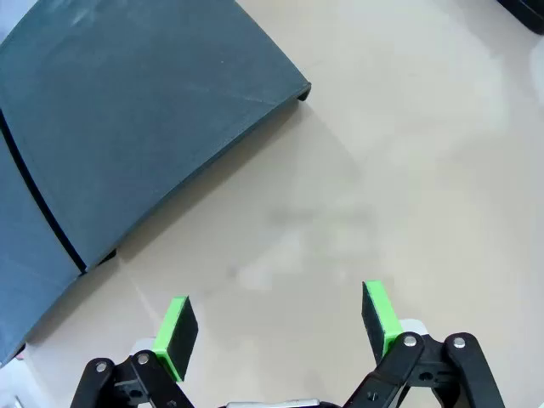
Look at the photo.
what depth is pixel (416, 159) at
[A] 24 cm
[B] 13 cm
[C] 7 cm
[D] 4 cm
[A] 24 cm
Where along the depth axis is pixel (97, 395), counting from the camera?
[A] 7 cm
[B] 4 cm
[A] 7 cm
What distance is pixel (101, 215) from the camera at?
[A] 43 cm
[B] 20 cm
[B] 20 cm
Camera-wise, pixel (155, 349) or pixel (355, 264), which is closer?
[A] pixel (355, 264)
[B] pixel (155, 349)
[B] pixel (155, 349)
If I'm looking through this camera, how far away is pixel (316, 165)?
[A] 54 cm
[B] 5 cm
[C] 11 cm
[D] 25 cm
[D] 25 cm
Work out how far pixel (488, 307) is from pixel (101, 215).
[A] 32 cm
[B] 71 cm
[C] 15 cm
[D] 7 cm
[A] 32 cm
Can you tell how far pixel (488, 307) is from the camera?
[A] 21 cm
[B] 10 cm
[A] 21 cm
